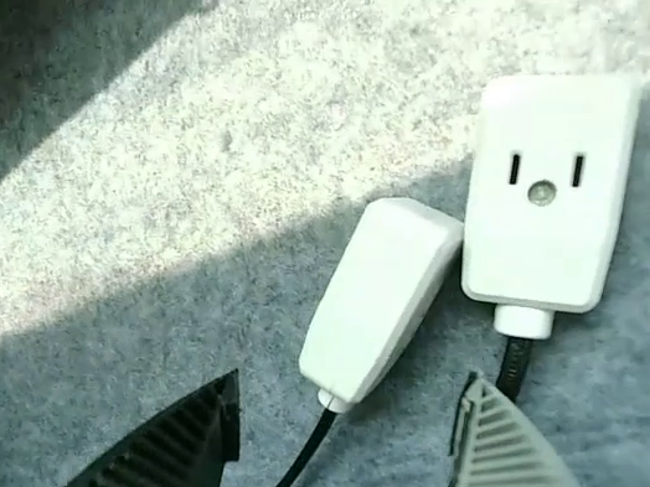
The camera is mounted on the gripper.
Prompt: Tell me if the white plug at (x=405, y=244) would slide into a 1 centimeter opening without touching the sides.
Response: No

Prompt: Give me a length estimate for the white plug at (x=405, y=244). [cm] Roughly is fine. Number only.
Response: 6

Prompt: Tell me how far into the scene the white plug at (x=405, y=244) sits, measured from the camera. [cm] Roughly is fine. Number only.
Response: 13

